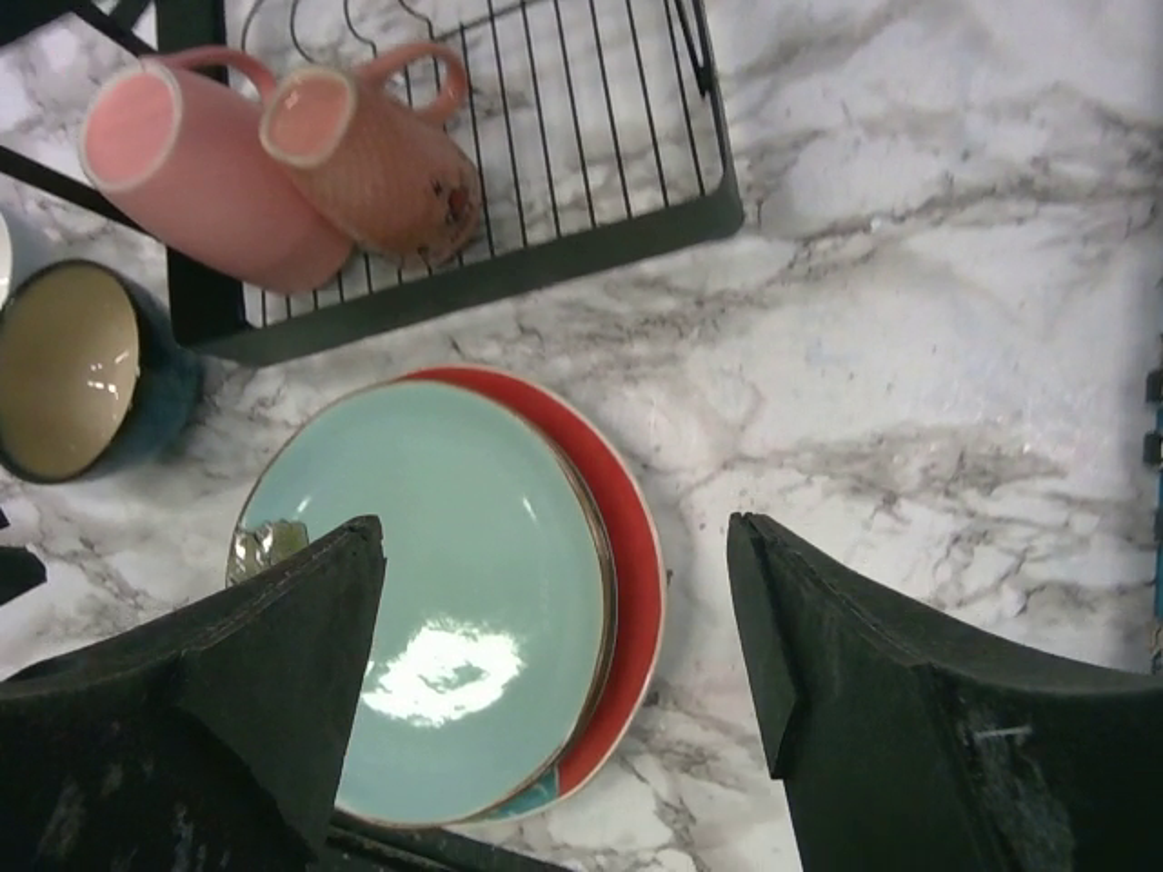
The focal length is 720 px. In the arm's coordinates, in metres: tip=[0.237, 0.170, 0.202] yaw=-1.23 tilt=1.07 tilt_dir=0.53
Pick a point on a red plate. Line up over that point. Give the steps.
Red plate: at (636, 545)
Where the gripper would land: (716, 547)
Offset right in the image ≈ -0.028 m
Offset up in the image ≈ 0.001 m
Image right, in the arm's axes = (cos(yaw), sin(yaw)) = (cos(-1.23), sin(-1.23)) = (0.334, -0.942)
Image up, in the arm's axes = (-sin(yaw), cos(yaw)) = (0.942, 0.334)
Move = offset right × image right + offset up × image up = -0.028 × (0.334, -0.942) + 0.001 × (0.942, 0.334) = (-0.008, 0.027) m
Target = tip + move = (0.237, 0.170) + (-0.008, 0.027) = (0.229, 0.197) m
Distance to move = √((-0.008)² + 0.027²) = 0.028 m
Lined up before the move (within 0.02 m)? 0.028 ≥ 0.02, so no
